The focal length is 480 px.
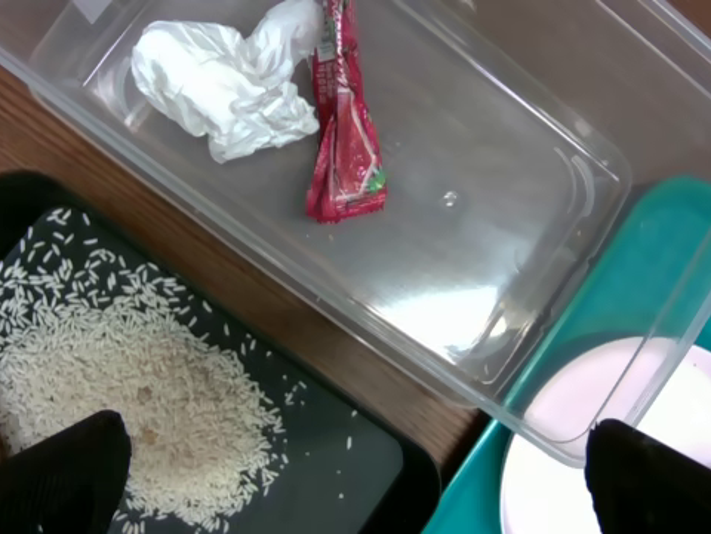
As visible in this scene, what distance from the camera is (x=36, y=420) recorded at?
255 mm

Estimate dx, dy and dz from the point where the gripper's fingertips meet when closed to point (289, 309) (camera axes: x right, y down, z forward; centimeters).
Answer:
(-3.8, -1.0, 18.4)

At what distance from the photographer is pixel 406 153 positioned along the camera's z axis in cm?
29.2

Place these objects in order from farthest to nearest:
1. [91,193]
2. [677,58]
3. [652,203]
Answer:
[652,203]
[91,193]
[677,58]

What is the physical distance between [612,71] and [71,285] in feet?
1.01

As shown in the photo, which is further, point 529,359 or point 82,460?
point 529,359

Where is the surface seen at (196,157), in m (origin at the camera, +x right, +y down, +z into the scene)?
(-0.091, -0.062, 0.276)

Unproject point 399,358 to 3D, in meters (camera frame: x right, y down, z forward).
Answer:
(0.026, 0.054, 0.285)

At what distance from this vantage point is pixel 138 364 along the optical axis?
26.3 centimetres

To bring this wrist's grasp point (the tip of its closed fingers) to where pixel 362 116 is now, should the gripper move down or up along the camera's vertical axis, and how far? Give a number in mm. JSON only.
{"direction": "up", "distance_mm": 110}

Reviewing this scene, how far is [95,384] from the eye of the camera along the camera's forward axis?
259mm

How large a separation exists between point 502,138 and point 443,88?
0.158 feet

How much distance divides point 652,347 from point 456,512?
0.15 m

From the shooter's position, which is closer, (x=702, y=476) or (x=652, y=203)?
(x=702, y=476)

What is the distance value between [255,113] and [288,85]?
0.100ft

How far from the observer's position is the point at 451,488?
276 millimetres

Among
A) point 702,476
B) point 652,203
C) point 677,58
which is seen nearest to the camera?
point 702,476

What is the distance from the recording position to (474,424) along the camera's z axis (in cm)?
28.9

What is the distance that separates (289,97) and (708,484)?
221mm

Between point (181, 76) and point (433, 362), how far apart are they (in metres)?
0.20

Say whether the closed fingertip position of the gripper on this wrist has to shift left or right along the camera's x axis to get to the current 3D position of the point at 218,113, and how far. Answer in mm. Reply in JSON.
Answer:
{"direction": "left", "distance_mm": 62}

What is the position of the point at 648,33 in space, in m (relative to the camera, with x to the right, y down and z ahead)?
(0.130, -0.103, 0.210)

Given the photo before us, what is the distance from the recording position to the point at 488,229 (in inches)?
11.61

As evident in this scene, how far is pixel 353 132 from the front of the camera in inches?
9.48

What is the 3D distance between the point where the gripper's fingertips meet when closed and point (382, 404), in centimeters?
19.4

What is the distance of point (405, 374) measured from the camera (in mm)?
286
